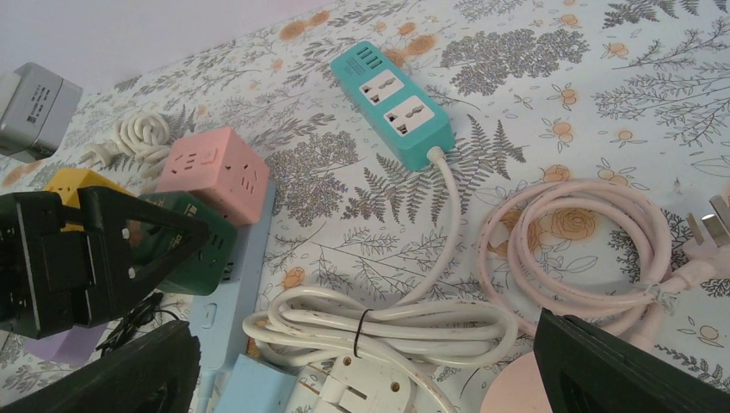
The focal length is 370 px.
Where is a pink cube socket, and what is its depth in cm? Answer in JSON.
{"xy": [216, 169], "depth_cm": 27.2}
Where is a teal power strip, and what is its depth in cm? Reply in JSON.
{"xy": [406, 118], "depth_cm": 30.9}
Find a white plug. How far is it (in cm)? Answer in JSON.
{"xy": [366, 387], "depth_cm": 23.0}
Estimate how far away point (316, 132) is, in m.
0.385
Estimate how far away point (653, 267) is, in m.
0.206
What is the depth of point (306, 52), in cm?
46.5
